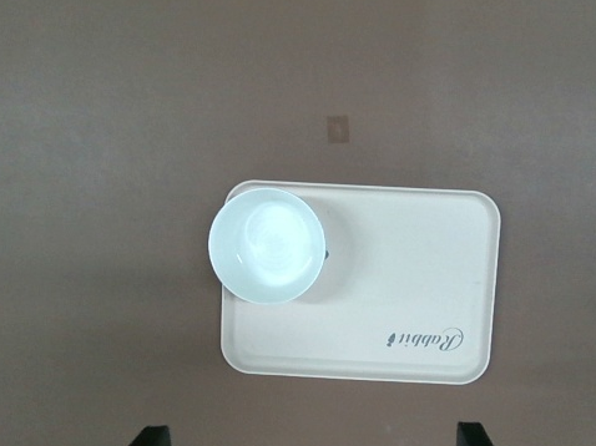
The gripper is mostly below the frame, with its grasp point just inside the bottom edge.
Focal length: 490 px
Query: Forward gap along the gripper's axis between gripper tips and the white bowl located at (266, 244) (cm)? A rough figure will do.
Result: Around 37 centimeters.
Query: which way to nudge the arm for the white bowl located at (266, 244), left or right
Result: Left.
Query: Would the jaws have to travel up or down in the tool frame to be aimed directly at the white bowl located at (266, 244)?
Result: Up.
